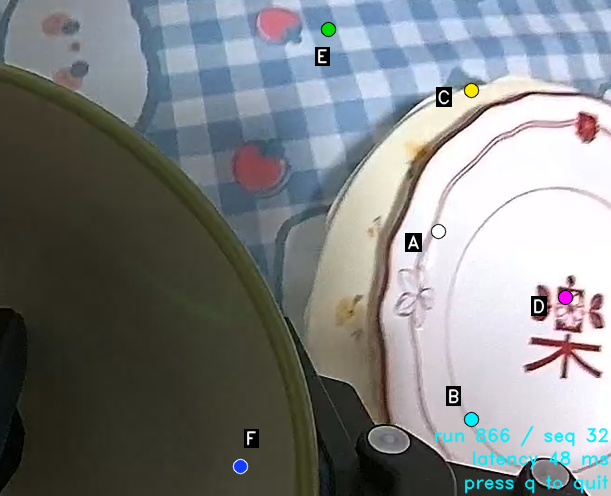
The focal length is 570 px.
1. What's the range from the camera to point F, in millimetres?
~84 millimetres.
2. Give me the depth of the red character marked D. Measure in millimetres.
~219 millimetres.
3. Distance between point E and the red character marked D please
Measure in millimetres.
~168 millimetres.
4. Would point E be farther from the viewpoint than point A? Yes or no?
Yes.
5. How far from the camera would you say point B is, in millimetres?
~200 millimetres.
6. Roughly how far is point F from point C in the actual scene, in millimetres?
~186 millimetres.
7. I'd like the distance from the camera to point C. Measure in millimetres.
~223 millimetres.
